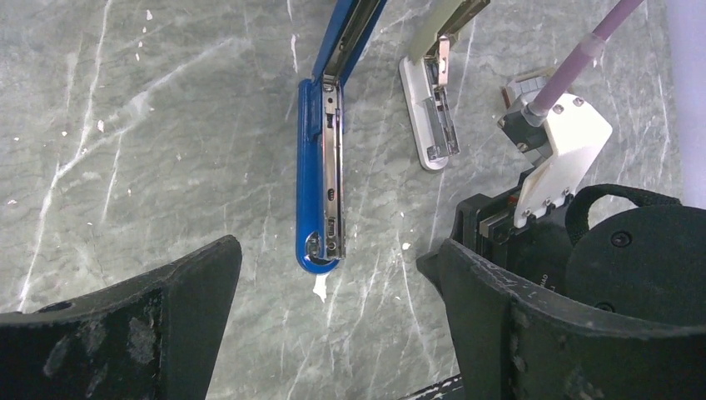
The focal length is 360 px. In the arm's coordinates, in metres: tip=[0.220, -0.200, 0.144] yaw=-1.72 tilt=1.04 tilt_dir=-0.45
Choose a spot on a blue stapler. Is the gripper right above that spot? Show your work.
Blue stapler: pixel (320, 245)
Going straight down, the gripper lands at: (262, 237)
Offset right in the image ≈ 0.037 m
Offset up in the image ≈ -0.006 m
Image right, in the arm's axes = (cos(yaw), sin(yaw)) = (cos(-1.72), sin(-1.72)) = (-0.149, -0.989)
Image up, in the arm's axes = (-sin(yaw), cos(yaw)) = (0.989, -0.149)
Move = offset right × image right + offset up × image up = 0.037 × (-0.149, -0.989) + (-0.006) × (0.989, -0.149) = (-0.011, -0.036) m
Goal = tip + move = (0.220, -0.200) + (-0.011, -0.036) = (0.209, -0.236) m
Length of the move = √((-0.011)² + (-0.036)²) = 0.038 m
Lined up (within 0.02 m)? 0.038 ≥ 0.02, so no
